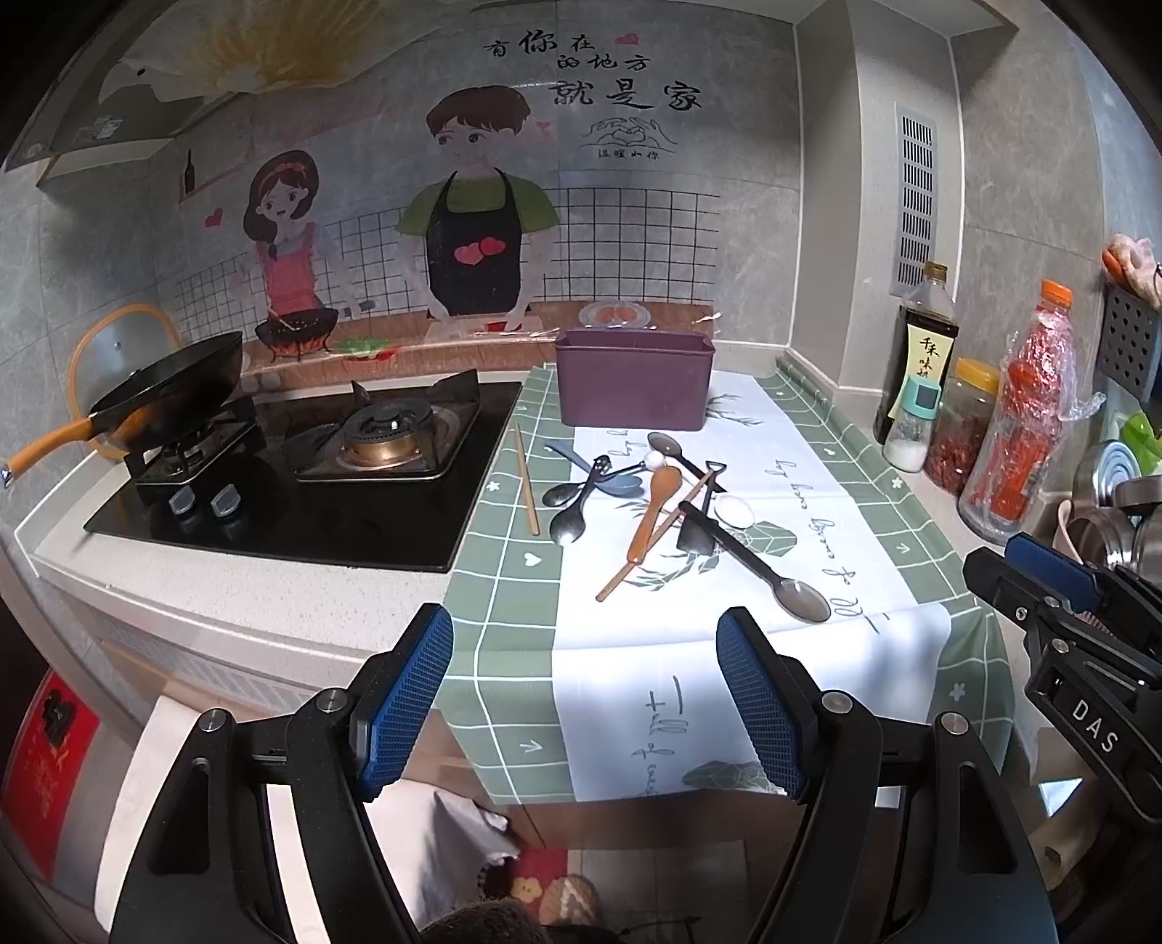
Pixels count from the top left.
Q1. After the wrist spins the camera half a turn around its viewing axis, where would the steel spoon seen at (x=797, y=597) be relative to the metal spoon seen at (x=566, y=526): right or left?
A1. left

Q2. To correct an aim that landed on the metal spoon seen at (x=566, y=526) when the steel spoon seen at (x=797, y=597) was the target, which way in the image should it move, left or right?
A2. right

